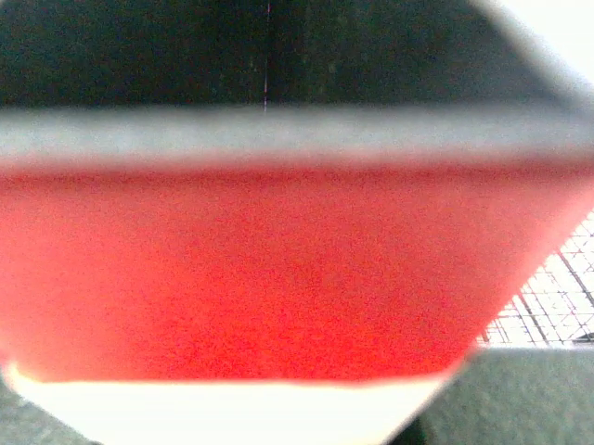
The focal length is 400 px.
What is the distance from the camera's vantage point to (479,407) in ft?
0.10

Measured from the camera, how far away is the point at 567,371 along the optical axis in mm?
34

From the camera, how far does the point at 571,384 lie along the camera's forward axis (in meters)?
0.03

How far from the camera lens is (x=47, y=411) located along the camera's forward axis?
0.03m

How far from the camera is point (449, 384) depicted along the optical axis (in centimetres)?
3.2
